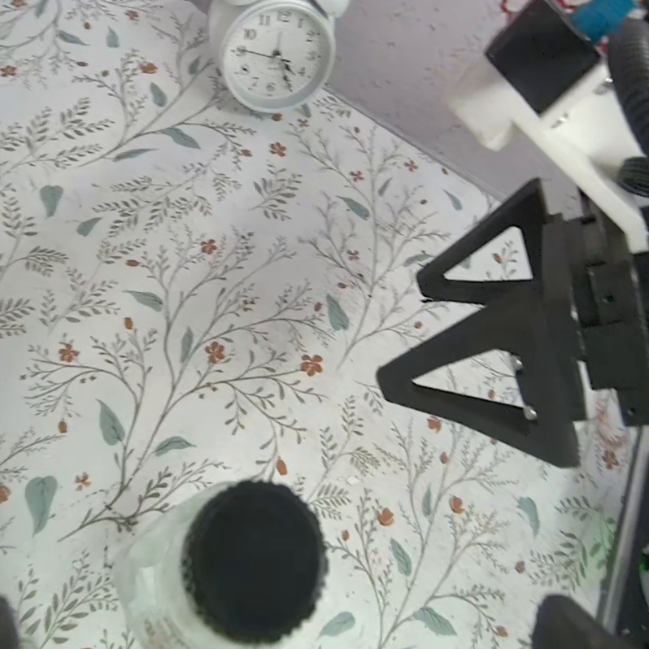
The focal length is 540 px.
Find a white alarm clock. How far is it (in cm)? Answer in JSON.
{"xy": [280, 2], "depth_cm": 43.5}
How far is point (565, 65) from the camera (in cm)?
18.5
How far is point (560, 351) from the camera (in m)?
0.185
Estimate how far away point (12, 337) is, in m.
0.382
